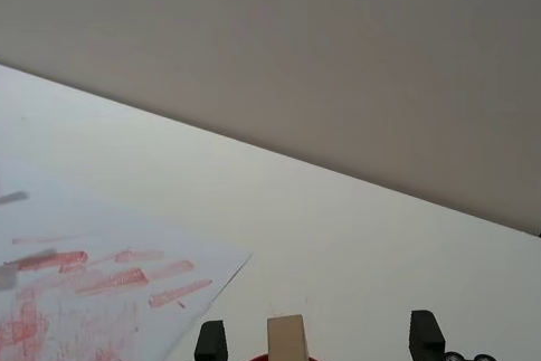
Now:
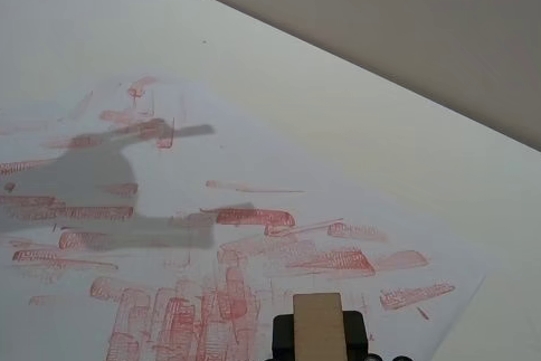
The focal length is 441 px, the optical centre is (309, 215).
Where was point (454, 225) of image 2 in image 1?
[222, 235]
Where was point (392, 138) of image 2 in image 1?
[184, 175]
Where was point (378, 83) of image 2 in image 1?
[182, 131]
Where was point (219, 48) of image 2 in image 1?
[38, 123]
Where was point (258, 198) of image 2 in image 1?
[58, 244]
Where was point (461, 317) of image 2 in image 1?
[212, 302]
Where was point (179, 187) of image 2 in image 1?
out of view
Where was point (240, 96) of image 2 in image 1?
[53, 163]
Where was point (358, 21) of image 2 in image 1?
[161, 82]
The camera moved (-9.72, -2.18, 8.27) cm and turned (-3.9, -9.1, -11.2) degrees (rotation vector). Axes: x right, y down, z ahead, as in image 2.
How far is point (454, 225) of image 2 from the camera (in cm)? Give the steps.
Match in image 1: (222, 235)
Lens distortion: small
With the camera's turn undone = (222, 235) rotated by (3.9, 9.1, 11.2) degrees = (293, 195)
Parallax in x = 293 - 454 = -161 px
Pixels from centre = 293 - 309 = -16 px
Depth = (focal length * move right - pixels from centre * move ahead) / parallax = (441 * (-9.72) - (-16) * 8.27) / (-161) = (-4286.52 - (-132.32)) / (-161) = -4154.2 / (-161) = 25.8 cm
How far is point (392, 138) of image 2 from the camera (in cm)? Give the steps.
Match in image 1: (184, 175)
Lens distortion: small
With the camera's turn undone = (184, 175) rotated by (3.9, 9.1, 11.2) degrees = (268, 130)
Parallax in x = 268 - 392 = -124 px
Pixels from centre = 268 - 309 = -41 px
Depth = (focal length * move right - pixels from centre * move ahead) / parallax = (441 * (-9.72) - (-41) * 8.27) / (-124) = (-4286.52 - (-339.07)) / (-124) = -3947.45 / (-124) = 31.8 cm
